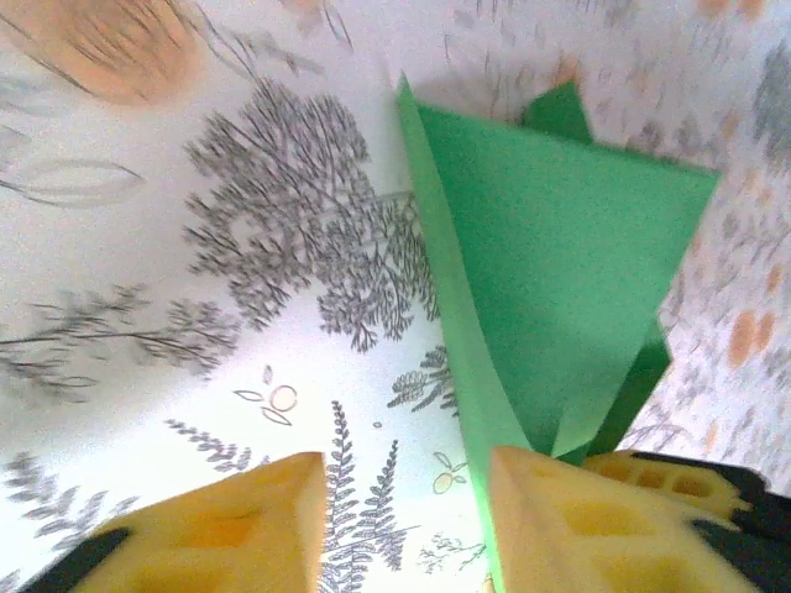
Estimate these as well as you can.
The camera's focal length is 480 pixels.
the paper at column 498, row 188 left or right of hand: Right.
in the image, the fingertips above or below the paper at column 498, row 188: Below.
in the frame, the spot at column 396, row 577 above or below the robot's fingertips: Below.
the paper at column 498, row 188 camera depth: 5 in.
